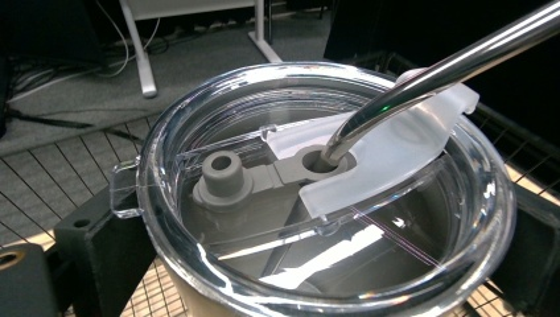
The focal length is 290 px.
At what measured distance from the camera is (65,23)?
135.1 centimetres

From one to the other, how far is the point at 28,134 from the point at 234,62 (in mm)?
1123

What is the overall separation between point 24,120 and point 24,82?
1.192 ft

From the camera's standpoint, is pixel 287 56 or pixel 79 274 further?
pixel 287 56

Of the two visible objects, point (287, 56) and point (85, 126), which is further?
point (287, 56)

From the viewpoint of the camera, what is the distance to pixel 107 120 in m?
1.39

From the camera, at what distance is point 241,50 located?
1.93 metres

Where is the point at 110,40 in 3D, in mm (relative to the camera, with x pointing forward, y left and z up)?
(1736, 1037, 724)

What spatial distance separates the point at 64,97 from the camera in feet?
4.93

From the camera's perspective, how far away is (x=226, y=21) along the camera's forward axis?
2.12 metres

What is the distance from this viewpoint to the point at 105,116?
4.631ft

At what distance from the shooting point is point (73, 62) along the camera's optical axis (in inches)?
60.25

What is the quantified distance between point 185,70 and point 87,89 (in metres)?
0.53

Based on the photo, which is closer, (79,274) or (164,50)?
(79,274)

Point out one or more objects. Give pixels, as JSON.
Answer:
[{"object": "metal straw", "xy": [437, 73]}, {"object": "clear lid", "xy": [317, 198]}]

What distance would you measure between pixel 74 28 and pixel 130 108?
441mm

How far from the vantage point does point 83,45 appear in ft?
4.70

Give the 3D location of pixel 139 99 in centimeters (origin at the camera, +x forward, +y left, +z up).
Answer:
(151.9, 74.9, 31.4)
